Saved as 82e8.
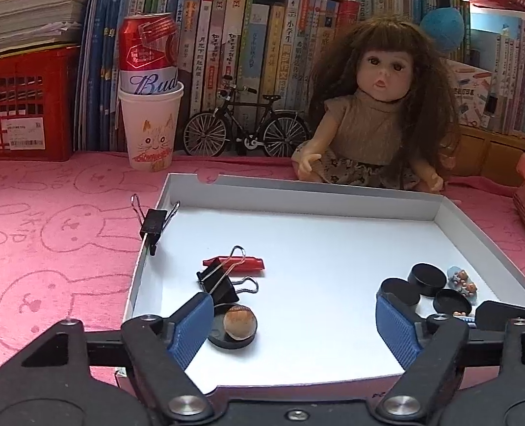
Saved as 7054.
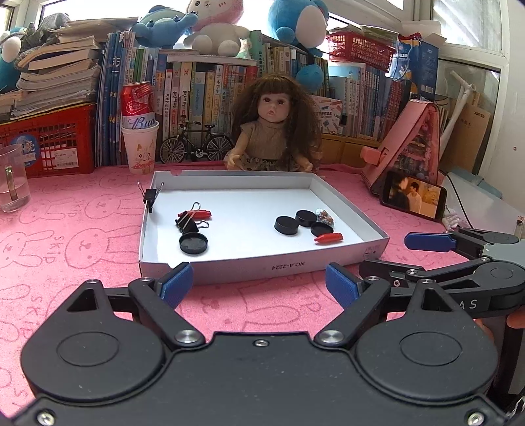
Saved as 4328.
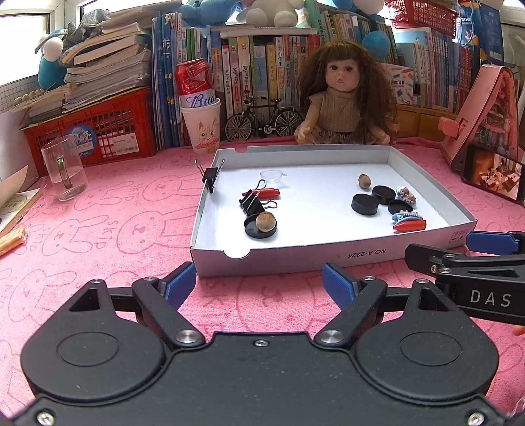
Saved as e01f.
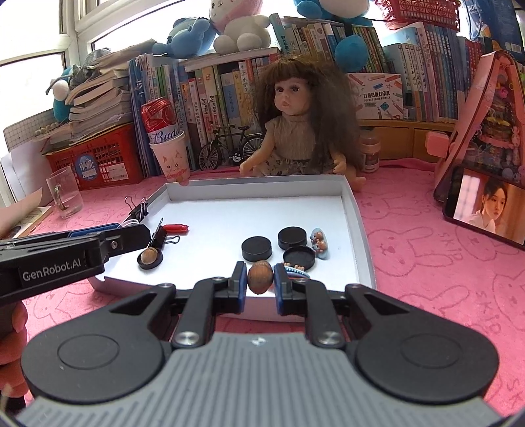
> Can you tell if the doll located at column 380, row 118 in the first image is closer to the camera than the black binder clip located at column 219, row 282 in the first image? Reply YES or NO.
NO.
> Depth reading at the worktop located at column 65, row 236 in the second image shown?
Somewhere near 9.7 in.
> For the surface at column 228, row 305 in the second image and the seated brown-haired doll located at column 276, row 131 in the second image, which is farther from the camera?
My answer is the seated brown-haired doll located at column 276, row 131 in the second image.
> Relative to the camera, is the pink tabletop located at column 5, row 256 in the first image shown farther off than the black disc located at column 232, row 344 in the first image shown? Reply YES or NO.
YES.
